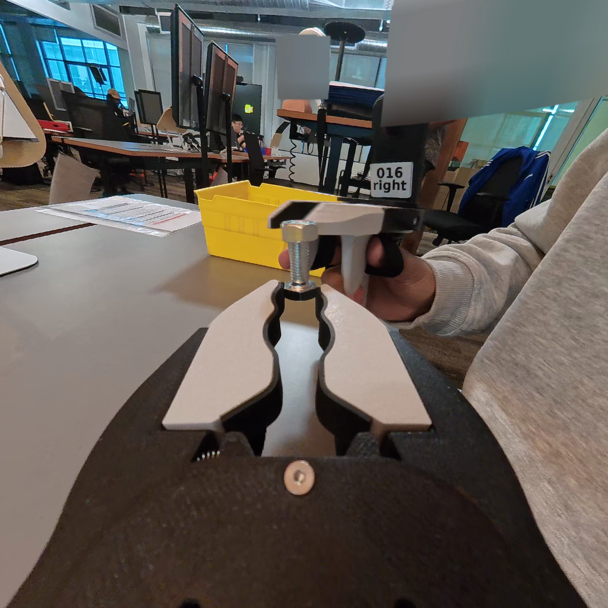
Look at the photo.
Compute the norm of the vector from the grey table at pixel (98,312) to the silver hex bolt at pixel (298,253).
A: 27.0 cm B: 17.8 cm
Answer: A
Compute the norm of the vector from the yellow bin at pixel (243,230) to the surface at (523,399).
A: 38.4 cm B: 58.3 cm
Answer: A
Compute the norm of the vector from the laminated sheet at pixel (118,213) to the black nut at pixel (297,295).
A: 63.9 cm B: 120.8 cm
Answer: A
